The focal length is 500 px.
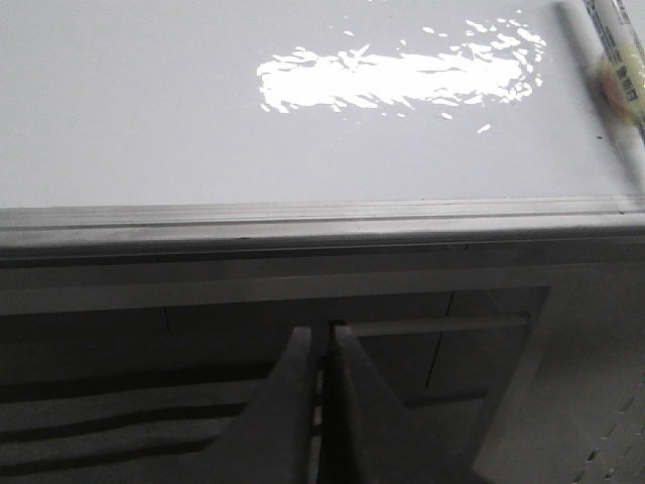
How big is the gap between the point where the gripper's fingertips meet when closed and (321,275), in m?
0.149

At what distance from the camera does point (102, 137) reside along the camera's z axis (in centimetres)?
23.7

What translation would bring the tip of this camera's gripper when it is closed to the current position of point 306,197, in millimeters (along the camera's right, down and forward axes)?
(-8, -45, 130)

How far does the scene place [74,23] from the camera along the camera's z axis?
9.64 inches

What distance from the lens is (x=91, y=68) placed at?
0.242 meters

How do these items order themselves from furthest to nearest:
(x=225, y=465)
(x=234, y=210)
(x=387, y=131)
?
(x=387, y=131) > (x=234, y=210) > (x=225, y=465)

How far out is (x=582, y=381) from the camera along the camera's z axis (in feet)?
1.443

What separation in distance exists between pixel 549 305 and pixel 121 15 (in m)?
0.315

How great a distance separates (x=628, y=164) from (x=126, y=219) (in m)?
0.263

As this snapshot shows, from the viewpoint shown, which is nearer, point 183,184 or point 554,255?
point 183,184

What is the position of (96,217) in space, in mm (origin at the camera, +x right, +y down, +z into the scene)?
(-102, -2, 225)

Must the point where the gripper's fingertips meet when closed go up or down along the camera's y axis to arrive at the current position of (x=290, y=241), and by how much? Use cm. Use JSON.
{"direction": "up", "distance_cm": 2.4}

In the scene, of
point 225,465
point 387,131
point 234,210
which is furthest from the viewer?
point 387,131

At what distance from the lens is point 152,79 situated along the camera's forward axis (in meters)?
0.246

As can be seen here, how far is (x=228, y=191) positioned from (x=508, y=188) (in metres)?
0.145

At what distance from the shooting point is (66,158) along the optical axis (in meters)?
0.233

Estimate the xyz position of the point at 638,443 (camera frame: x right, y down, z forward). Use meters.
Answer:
(0.339, 0.238, 0.538)

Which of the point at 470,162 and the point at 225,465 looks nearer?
the point at 225,465

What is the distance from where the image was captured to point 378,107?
10.28 inches

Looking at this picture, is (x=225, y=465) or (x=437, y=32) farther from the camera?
(x=437, y=32)

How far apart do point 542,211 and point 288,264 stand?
0.439ft

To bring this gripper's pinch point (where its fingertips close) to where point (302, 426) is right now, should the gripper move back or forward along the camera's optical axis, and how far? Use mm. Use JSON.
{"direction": "back", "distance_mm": 42}

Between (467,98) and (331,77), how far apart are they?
2.94 inches

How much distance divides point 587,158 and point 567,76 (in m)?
0.049

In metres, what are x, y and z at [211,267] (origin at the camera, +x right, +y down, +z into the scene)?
(-0.055, 0.023, 0.246)

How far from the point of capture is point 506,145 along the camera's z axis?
0.267 m

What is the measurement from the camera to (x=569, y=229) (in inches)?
10.23
